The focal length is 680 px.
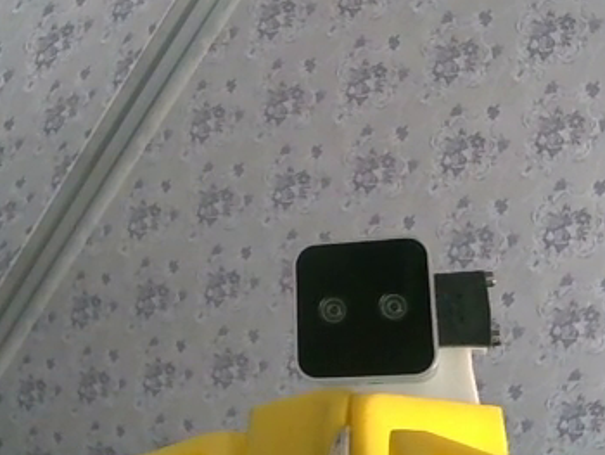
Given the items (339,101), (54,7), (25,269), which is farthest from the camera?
(25,269)

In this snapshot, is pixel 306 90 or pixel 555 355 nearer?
pixel 555 355

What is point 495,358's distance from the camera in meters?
0.637

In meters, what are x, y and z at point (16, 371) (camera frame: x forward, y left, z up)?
(0.819, 0.344, -0.173)

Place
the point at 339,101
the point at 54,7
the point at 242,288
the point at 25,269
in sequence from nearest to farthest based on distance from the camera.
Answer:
the point at 54,7 → the point at 339,101 → the point at 242,288 → the point at 25,269

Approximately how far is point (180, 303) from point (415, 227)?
0.270 metres

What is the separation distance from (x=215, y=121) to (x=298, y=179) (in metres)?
0.110

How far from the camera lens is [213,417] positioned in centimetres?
73.8

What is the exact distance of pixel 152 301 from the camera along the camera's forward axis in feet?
2.467

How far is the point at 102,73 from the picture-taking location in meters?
0.665

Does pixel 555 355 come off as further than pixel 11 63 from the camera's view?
Yes

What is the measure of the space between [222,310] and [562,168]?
1.211 feet

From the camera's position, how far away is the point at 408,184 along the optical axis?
0.652 metres

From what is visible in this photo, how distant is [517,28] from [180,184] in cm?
37.3

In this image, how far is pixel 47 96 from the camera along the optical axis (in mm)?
622

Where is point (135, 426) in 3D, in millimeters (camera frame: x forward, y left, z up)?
(770, 188, -224)

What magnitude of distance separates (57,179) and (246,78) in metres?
0.228

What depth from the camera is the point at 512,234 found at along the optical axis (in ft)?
2.046

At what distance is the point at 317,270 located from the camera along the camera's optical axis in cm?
21.1

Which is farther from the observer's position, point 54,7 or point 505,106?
point 505,106

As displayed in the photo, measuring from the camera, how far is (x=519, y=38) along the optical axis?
1.999 ft

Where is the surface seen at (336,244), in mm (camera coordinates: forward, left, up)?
(212, -10, -5)

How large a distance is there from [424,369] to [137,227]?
59.7 cm
